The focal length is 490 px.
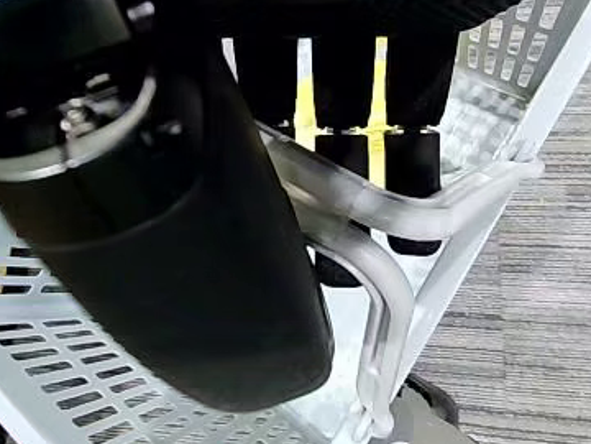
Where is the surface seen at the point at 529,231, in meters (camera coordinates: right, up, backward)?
(0.287, -0.010, -0.605)

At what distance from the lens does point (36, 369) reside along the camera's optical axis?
1.070 feet

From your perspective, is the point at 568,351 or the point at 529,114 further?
the point at 568,351

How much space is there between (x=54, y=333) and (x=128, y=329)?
0.320m

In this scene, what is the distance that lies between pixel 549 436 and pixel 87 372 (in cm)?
48.6

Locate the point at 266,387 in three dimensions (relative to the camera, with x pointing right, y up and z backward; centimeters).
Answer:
(-0.6, -3.2, -9.8)

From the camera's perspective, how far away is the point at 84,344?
35.9 cm

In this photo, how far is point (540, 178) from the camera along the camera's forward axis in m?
0.616

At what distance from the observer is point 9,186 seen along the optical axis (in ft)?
0.183

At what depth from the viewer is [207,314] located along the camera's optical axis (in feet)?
0.250

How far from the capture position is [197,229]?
64mm

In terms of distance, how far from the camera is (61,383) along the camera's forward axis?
0.321 metres

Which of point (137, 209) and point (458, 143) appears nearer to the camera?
point (137, 209)

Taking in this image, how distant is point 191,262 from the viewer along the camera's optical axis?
2.67 inches

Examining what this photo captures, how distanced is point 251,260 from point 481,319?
57.7 cm

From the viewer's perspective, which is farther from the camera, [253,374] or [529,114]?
[529,114]

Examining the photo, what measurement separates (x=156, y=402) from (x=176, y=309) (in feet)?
0.963

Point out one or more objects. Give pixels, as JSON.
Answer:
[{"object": "basket handle", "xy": [398, 219]}]
